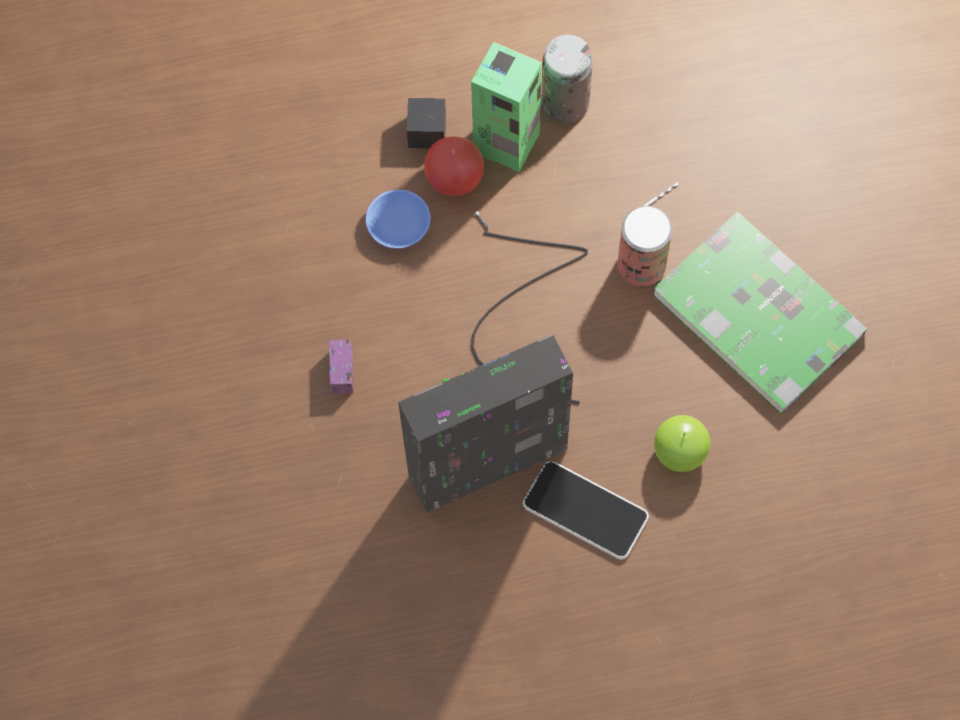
the book at column 759, row 312 z-depth (metres)	2.77
the cube at column 425, row 121 distance from lens (metres)	2.85
estimated depth of the box at column 506, row 106 (metres)	2.72
est. distance the book at column 759, row 312 to the box at column 506, row 106 (metres)	0.43
